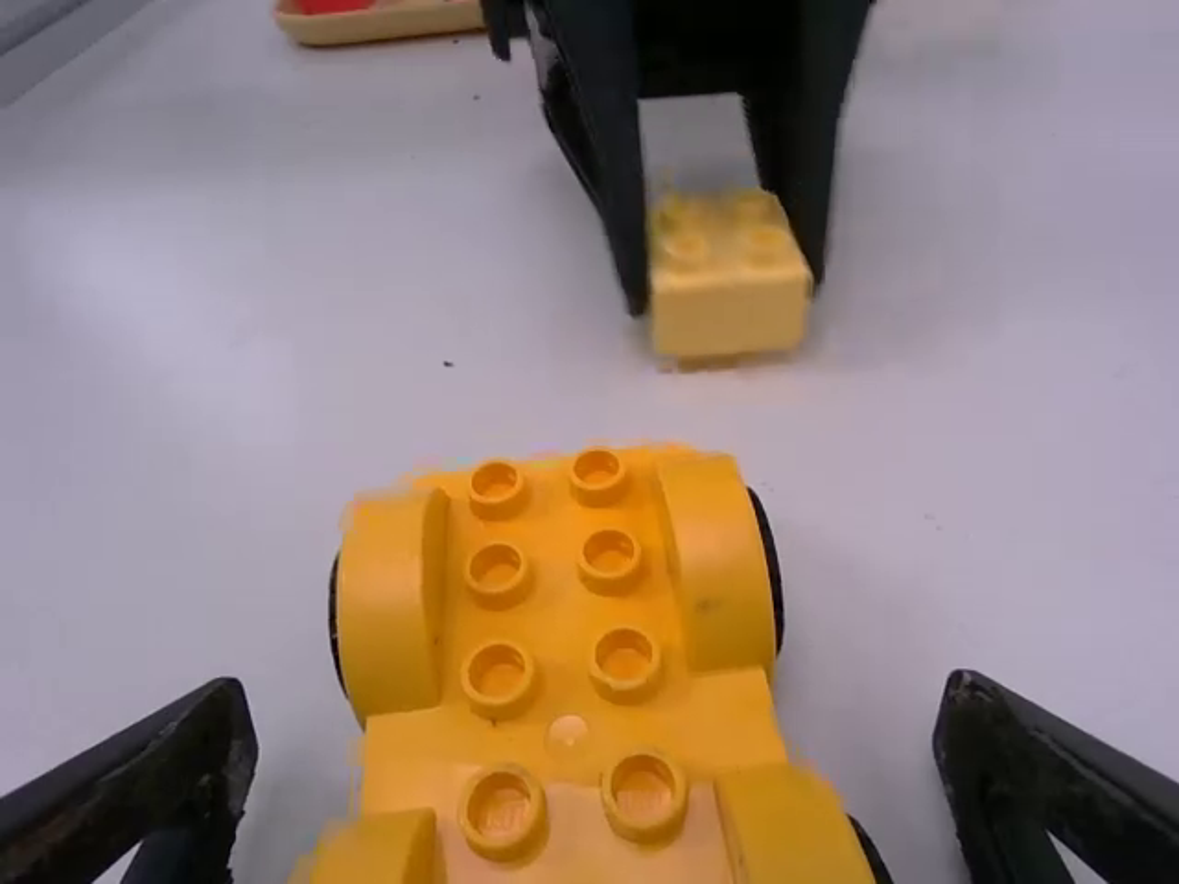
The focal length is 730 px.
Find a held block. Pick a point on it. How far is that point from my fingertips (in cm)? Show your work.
Where the fingertips would meet: pixel (597, 715), depth ≈ 9.5 cm
Held block: pixel (730, 286), depth ≈ 14.9 cm
Ahead = object depth − fingertip depth = 14.9 − 9.5 = 5.4 cm
Right of the fingertips ≈ 2.8 cm
Down from the fingertips ≈ -6.9 cm
Straight-line distance = √(ahead² + right² + down²) = √(5.4² + 2.8² + (-6.9)²) = 9.2 cm
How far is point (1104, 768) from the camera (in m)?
0.066
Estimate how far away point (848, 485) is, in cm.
13.9
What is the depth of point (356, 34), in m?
0.346
